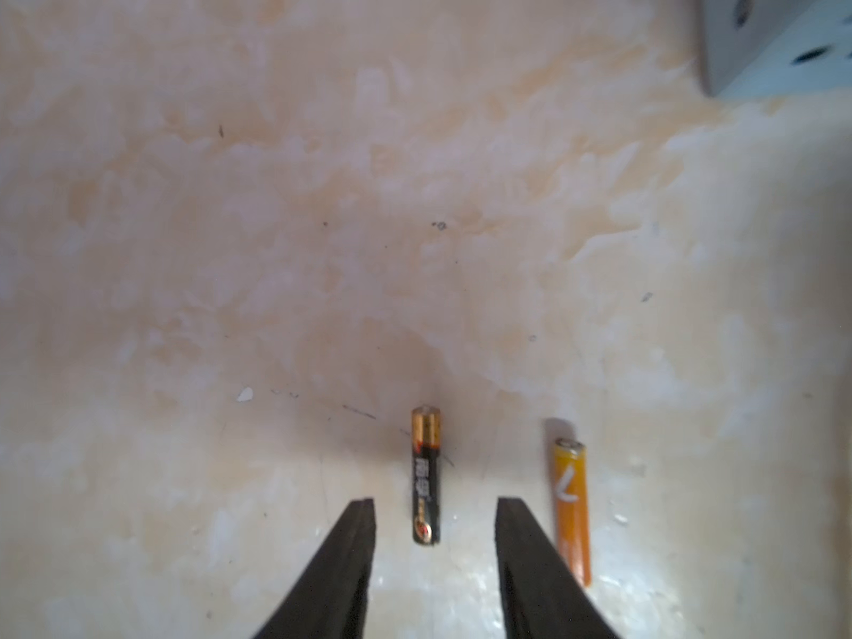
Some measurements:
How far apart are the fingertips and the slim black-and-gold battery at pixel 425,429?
Around 3.4 centimeters to the slim black-and-gold battery at pixel 425,429.
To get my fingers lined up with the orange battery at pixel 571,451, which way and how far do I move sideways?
About 4.6 centimeters right.
